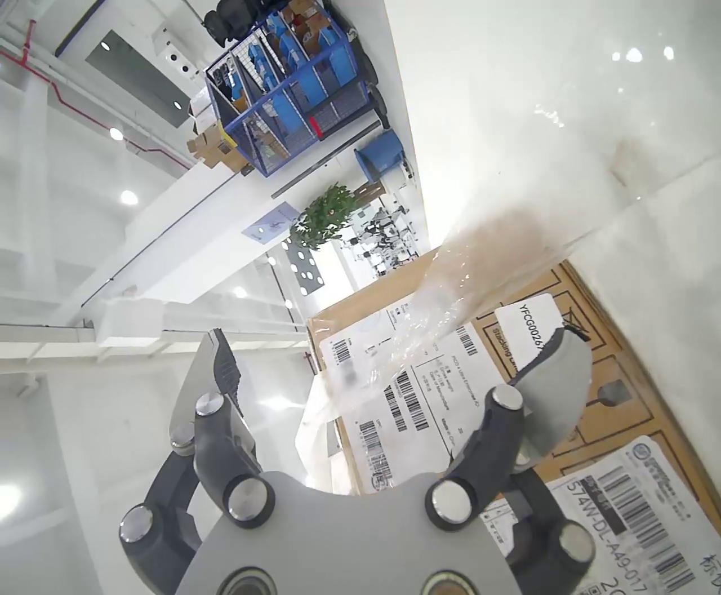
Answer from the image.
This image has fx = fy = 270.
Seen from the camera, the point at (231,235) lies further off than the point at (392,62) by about 127 centimetres.
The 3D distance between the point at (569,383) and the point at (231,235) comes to 365 centimetres.
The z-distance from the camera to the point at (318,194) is 342 centimetres.
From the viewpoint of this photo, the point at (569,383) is 8 centimetres away.
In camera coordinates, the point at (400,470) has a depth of 15 centimetres.
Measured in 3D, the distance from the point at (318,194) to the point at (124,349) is 306 centimetres.
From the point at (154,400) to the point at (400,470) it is 437 centimetres.
